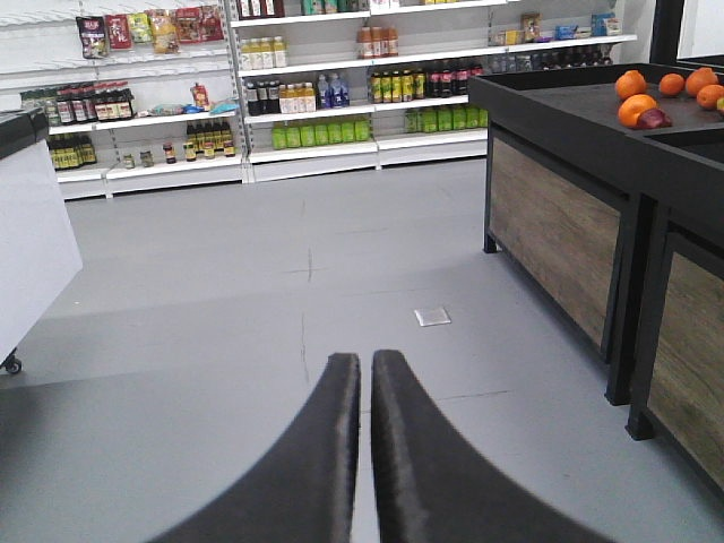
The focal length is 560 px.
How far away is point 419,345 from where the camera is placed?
188.0cm

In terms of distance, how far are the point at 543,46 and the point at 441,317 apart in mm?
2623

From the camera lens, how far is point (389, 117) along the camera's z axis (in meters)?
4.208

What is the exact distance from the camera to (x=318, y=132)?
4042 mm

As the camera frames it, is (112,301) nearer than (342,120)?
Yes

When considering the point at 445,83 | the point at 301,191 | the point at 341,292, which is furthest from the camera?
the point at 445,83

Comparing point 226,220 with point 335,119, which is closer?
point 226,220

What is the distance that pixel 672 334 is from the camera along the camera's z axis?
1198mm

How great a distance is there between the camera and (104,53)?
384.6 cm

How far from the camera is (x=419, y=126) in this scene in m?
4.183

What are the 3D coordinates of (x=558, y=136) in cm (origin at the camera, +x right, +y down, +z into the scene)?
(54.5, -32.5, 155.1)

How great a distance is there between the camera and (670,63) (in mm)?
2251

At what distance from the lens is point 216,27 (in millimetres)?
3880

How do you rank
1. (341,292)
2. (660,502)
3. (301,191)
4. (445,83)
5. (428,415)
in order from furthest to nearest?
1. (445,83)
2. (301,191)
3. (341,292)
4. (660,502)
5. (428,415)

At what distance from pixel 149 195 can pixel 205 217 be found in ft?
2.520

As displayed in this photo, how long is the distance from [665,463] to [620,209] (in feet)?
1.979

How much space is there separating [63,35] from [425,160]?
8.566 feet

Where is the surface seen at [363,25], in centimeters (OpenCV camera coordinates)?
(2.5, -162.8, 400.4)

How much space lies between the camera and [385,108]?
3.919 meters

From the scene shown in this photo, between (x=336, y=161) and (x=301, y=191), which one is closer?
(x=301, y=191)

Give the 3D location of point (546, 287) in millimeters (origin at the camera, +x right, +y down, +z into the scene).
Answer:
(625, 114, 1881)

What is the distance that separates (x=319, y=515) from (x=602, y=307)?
5.267 feet

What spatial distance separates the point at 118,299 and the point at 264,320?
2.334ft
